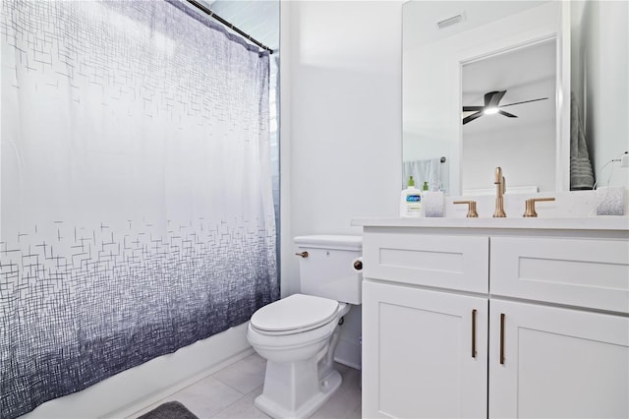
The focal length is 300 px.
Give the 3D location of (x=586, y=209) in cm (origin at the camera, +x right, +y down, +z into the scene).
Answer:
(106, 0, 116)

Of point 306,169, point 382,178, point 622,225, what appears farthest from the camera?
point 306,169

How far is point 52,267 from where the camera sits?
1082mm

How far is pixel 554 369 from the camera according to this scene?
804mm

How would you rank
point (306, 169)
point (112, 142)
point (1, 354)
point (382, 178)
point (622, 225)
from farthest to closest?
point (306, 169) > point (382, 178) > point (112, 142) > point (1, 354) > point (622, 225)

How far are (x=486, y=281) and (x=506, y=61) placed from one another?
41.5 inches

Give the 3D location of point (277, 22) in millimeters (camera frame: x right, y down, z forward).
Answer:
(-251, -1276, 2020)

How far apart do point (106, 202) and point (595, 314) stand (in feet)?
5.50

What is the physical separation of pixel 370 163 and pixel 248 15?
1.43 metres

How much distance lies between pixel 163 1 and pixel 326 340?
5.80ft

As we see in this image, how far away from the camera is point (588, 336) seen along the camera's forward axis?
0.76 meters

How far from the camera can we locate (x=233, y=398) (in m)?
1.44

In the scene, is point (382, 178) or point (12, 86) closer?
point (12, 86)

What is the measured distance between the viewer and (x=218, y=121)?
5.42 ft

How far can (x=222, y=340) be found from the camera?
1.71m

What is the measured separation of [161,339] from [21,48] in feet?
4.13

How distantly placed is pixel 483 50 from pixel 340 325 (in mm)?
1607

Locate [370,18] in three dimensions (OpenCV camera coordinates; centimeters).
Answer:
(33, -112, 173)

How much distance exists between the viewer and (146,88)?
136 cm

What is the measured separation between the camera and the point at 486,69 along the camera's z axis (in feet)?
4.56

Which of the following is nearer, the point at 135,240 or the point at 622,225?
the point at 622,225

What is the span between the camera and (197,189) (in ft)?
5.09

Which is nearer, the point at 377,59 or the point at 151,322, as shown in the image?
the point at 151,322
